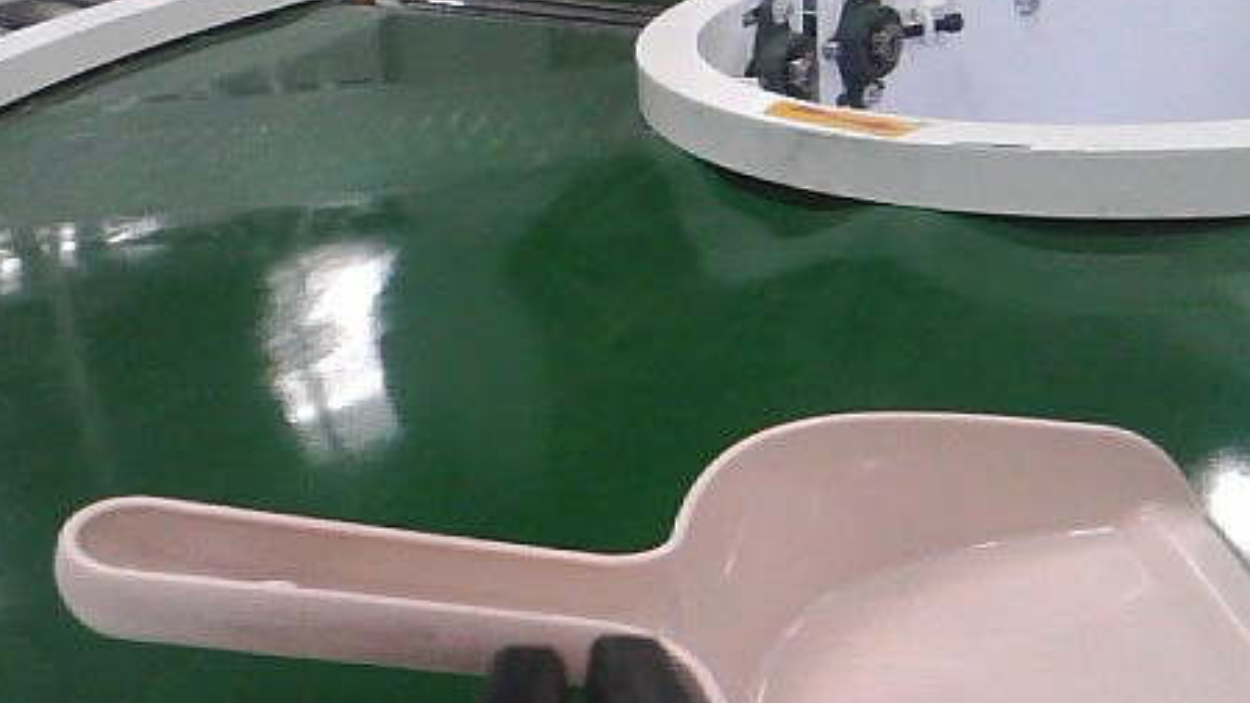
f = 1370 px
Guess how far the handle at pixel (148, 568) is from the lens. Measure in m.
roughly 0.275 metres
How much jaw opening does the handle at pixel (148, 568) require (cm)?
roughly 2.8 centimetres
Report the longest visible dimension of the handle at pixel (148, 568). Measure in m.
roughly 0.119 metres
